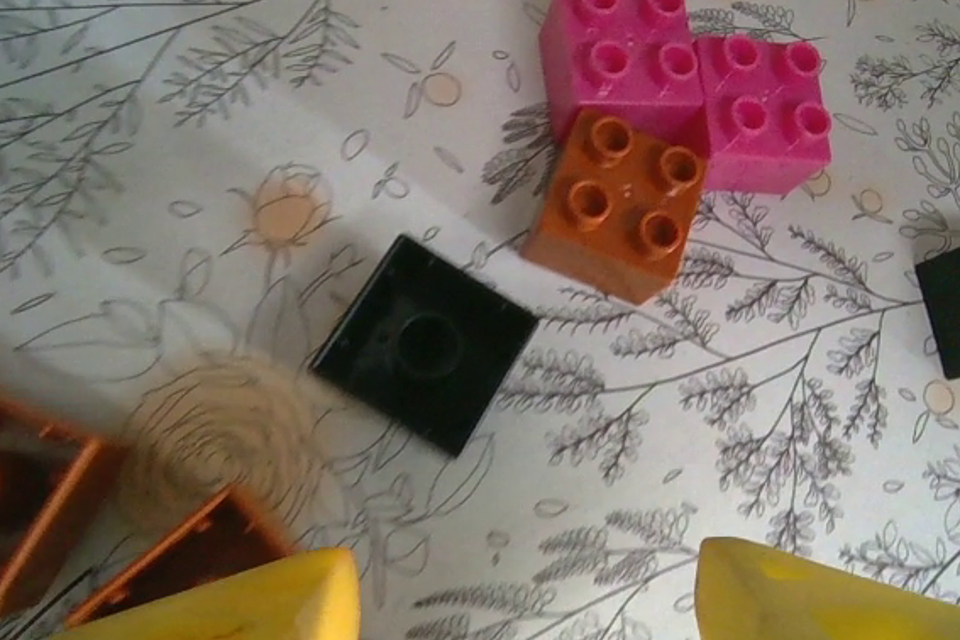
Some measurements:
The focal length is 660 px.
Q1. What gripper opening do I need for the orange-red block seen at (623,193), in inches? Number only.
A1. 1.2

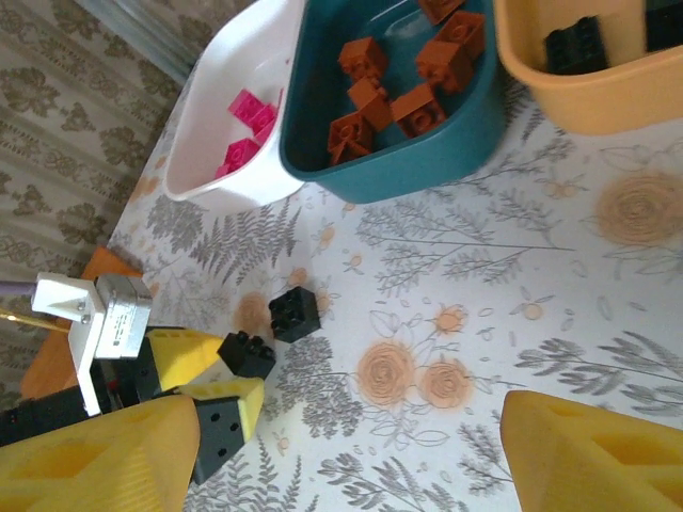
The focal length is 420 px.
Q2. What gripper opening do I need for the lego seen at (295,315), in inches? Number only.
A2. 1.5

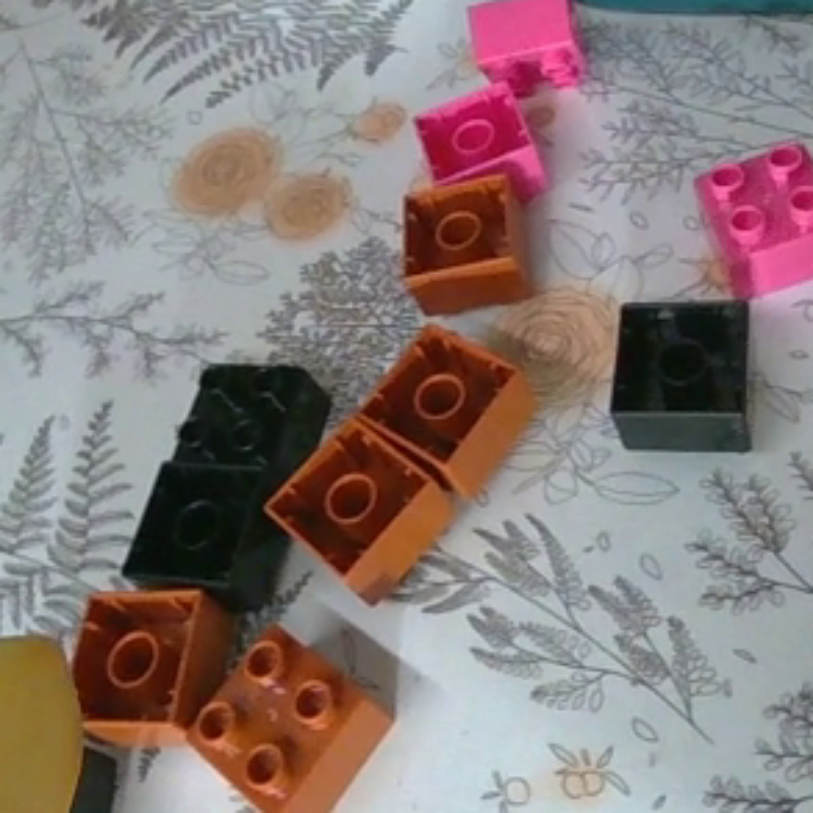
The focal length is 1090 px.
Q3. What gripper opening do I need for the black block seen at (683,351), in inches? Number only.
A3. 1.2

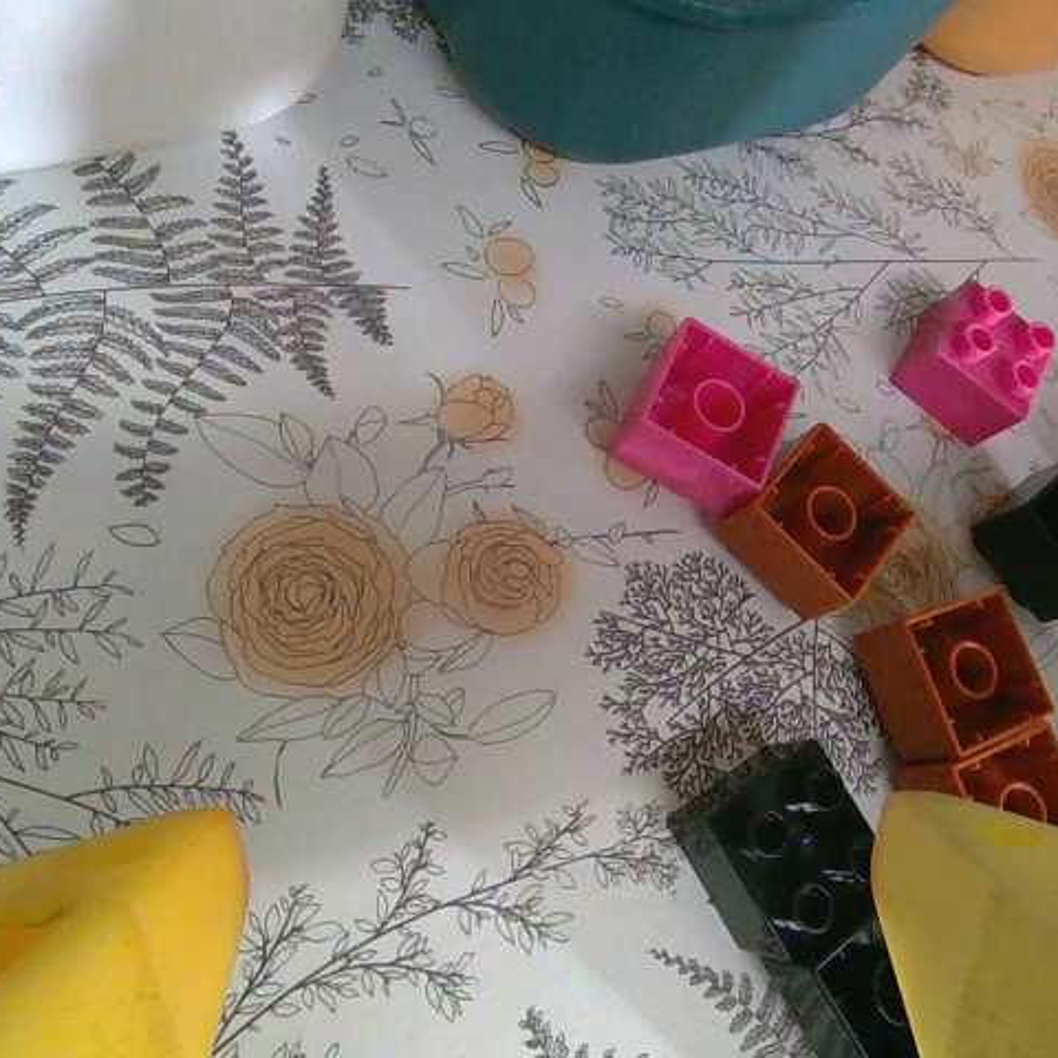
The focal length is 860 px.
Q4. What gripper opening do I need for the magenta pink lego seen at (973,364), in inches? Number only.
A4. 1.5

